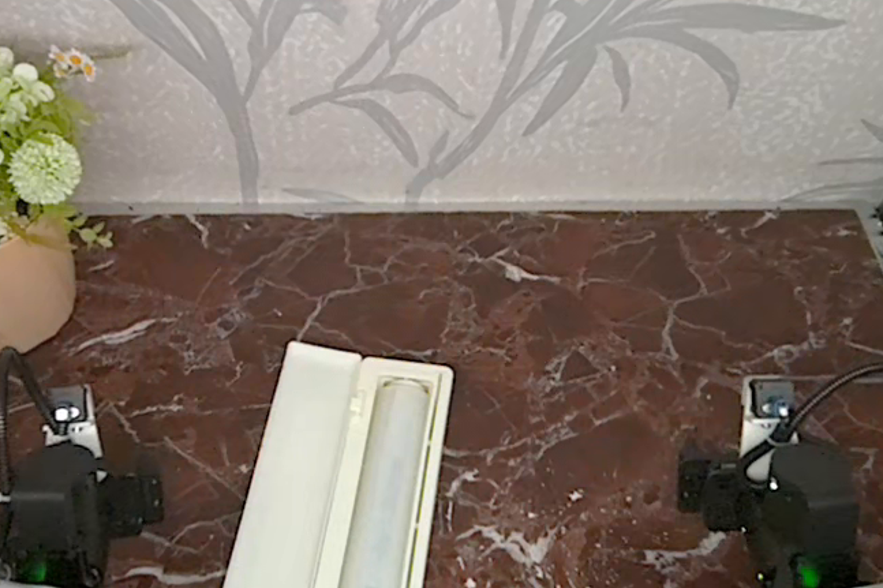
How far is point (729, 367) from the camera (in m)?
1.086
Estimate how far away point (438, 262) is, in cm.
119.2
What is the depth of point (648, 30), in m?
1.087
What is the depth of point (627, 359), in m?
1.094
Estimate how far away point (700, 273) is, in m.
1.172
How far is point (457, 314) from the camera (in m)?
1.136
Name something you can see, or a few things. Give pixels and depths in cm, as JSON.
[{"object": "white green artificial flowers", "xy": [18, 123], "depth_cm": 88.4}, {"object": "terracotta flower pot", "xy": [22, 287], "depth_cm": 96.0}]
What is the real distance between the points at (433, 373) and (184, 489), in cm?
27.3
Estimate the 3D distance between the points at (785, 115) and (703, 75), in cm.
13.0
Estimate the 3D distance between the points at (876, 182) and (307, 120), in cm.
71.1
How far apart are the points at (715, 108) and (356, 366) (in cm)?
53.6
